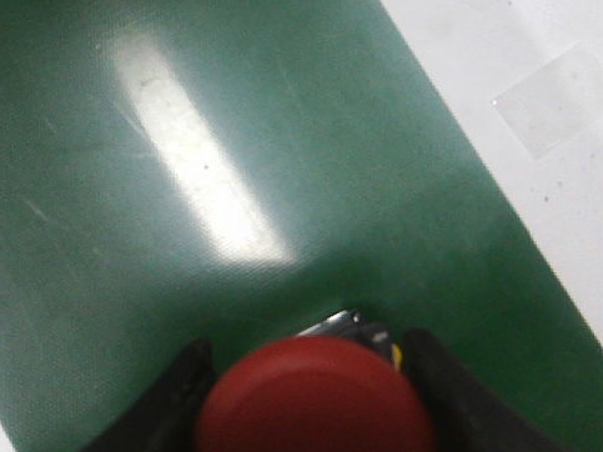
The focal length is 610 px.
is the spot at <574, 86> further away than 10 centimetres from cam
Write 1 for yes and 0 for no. 1
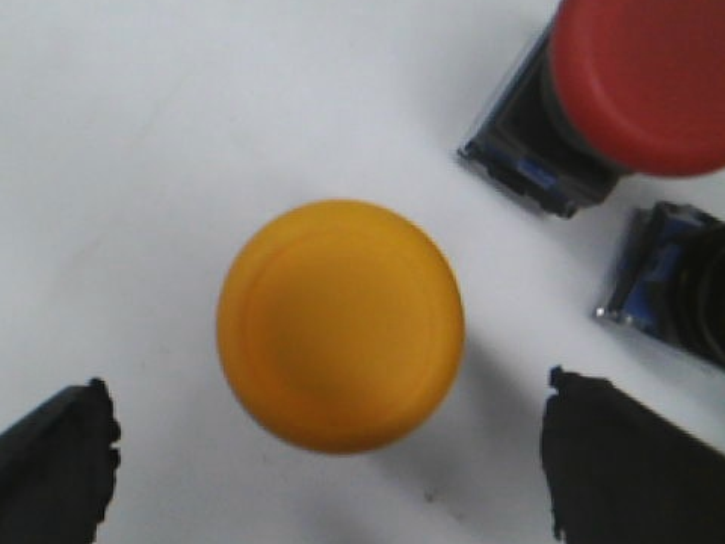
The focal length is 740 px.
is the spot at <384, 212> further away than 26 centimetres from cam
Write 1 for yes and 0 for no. 0
